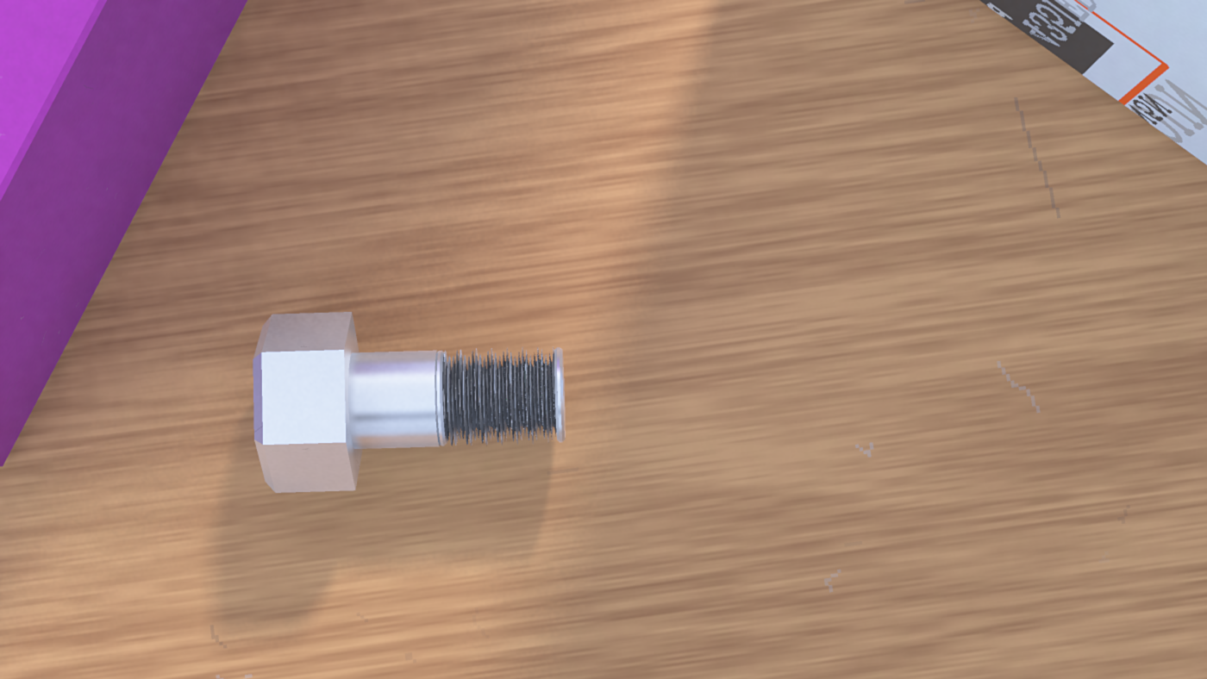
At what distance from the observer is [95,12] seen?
1.032 ft

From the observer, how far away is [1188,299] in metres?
0.382

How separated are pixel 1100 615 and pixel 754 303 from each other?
7.7 centimetres

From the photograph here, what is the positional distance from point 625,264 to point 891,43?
0.059m

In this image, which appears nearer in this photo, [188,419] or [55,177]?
[55,177]

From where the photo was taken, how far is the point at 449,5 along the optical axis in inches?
15.22

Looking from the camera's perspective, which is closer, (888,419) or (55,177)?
(55,177)

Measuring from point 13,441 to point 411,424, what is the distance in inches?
2.72

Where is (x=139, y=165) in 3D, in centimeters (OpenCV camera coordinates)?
(-7.5, -2.8, 37.1)

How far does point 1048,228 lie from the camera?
1.257ft

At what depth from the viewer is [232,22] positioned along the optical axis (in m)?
0.383

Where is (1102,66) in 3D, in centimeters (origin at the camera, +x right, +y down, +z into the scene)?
(8.2, -4.5, 37.4)

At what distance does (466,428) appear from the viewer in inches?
14.35

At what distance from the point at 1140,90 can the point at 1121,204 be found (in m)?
0.021

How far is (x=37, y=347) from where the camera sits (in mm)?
365

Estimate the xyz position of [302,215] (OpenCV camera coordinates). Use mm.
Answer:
(-50, -21, 383)

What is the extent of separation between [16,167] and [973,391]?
161 millimetres

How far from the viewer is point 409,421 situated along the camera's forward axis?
0.361m

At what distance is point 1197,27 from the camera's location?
331 mm

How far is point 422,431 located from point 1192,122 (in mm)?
133
